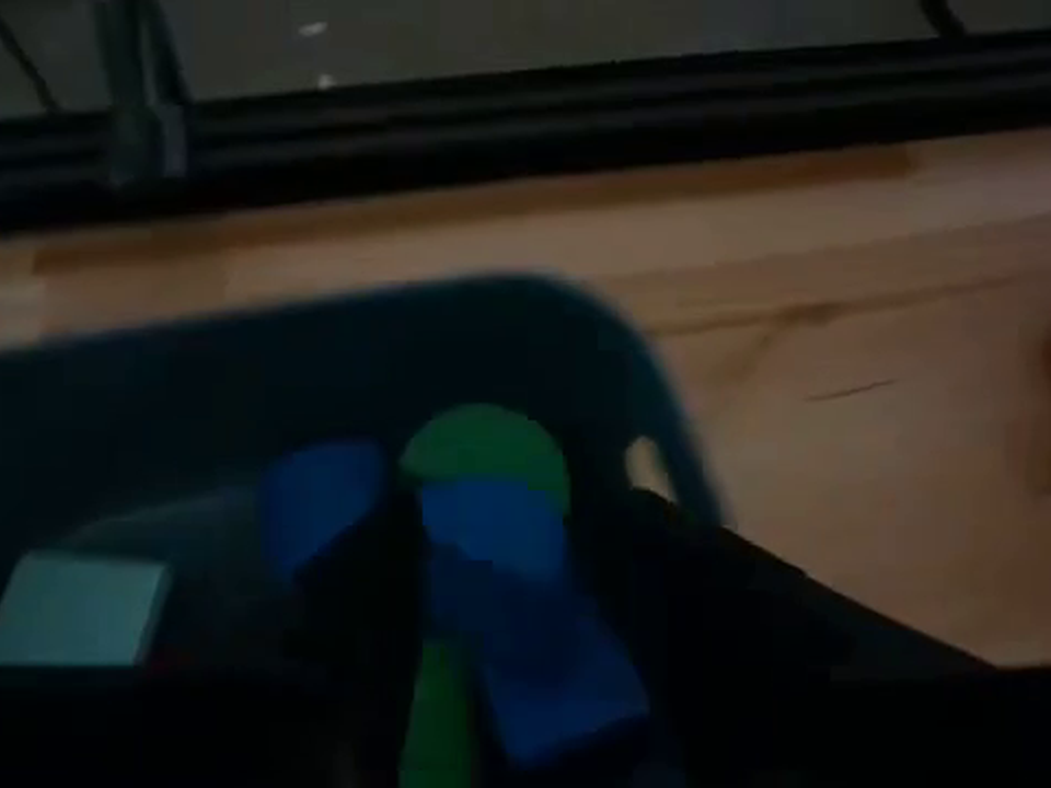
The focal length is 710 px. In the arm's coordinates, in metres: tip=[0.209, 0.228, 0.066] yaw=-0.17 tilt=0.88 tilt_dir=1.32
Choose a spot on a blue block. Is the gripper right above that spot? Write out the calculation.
Blue block: at (524, 644)
Spot straight below the gripper: (510, 560)
Gap right in the picture ≈ 0.005 m
Gap up in the picture ≈ -0.011 m
Picture right, in the arm's axes = (cos(yaw), sin(yaw)) = (cos(-0.17), sin(-0.17)) = (0.986, -0.169)
Picture up, in the arm's axes = (-sin(yaw), cos(yaw)) = (0.169, 0.986)
Move = gap right × picture right + gap up × picture up = 0.005 × (0.986, -0.169) + (-0.011) × (0.169, 0.986) = (0.003, -0.012) m
Target = tip + move = (0.209, 0.228) + (0.003, -0.012) = (0.212, 0.216) m
Distance to move = √(0.003² + (-0.012)²) = 0.012 m
Lined up (within 0.02 m)? 0.012 < 0.02, so yes
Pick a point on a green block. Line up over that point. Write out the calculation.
Green block: at (484, 452)
Spot straight below the gripper: (510, 560)
Gap right in the picture ≈ -0.003 m
Gap up in the picture ≈ 0.028 m
Picture right, in the arm's axes = (cos(yaw), sin(yaw)) = (cos(-0.17), sin(-0.17)) = (0.986, -0.169)
Picture up, in the arm's axes = (-sin(yaw), cos(yaw)) = (0.169, 0.986)
Move = gap right × picture right + gap up × picture up = -0.003 × (0.986, -0.169) + 0.028 × (0.169, 0.986) = (0.002, 0.028) m
Target = tip + move = (0.209, 0.228) + (0.002, 0.028) = (0.211, 0.256) m
Distance to move = √(0.002² + 0.028²) = 0.028 m
Lined up before moving (within 0.02 m)? 0.028 ≥ 0.02, so no
